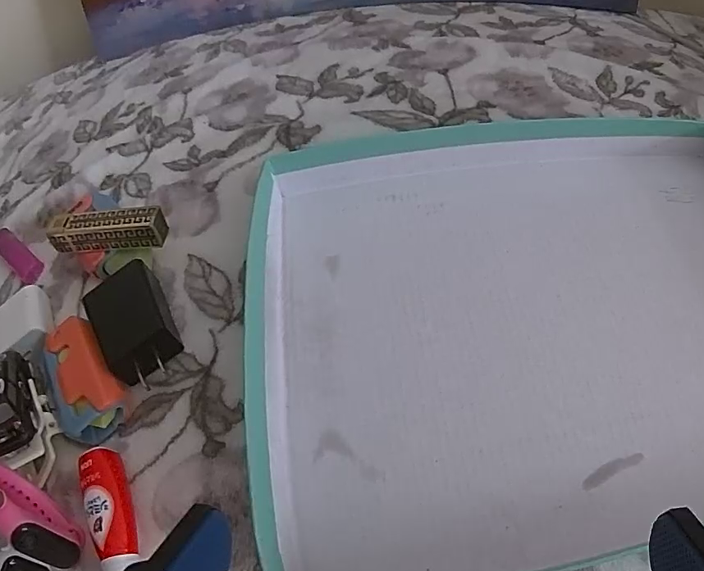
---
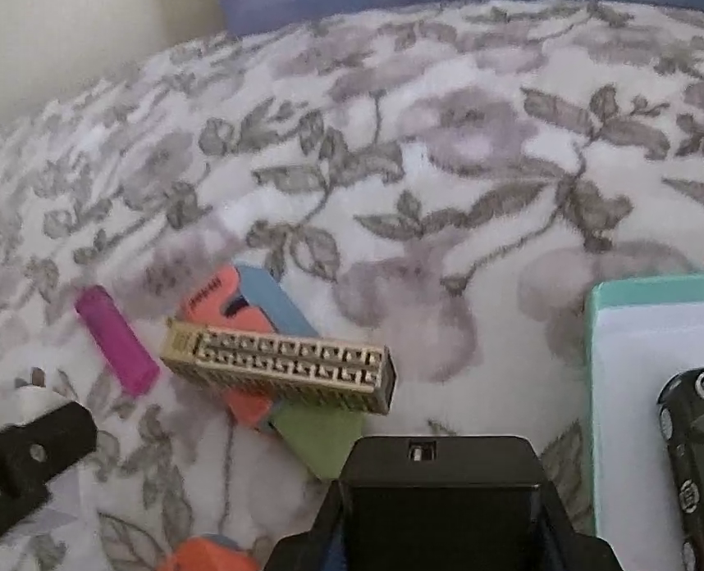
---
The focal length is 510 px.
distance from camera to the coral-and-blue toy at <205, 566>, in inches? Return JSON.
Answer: {"estimate_in": 6}
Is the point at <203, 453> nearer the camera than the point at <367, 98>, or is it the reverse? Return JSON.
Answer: {"estimate": "point at <203, 453>"}
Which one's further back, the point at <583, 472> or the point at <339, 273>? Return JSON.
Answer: {"estimate": "point at <339, 273>"}
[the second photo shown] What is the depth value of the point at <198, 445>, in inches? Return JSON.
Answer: {"estimate_in": 8}
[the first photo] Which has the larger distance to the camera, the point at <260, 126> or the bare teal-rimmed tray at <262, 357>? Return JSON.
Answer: {"estimate": "point at <260, 126>"}
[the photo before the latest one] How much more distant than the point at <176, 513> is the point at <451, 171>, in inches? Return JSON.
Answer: {"estimate_in": 3}
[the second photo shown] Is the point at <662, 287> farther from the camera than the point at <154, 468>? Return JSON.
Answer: {"estimate": false}
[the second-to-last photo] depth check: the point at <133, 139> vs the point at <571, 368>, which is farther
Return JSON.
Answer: {"estimate": "point at <133, 139>"}
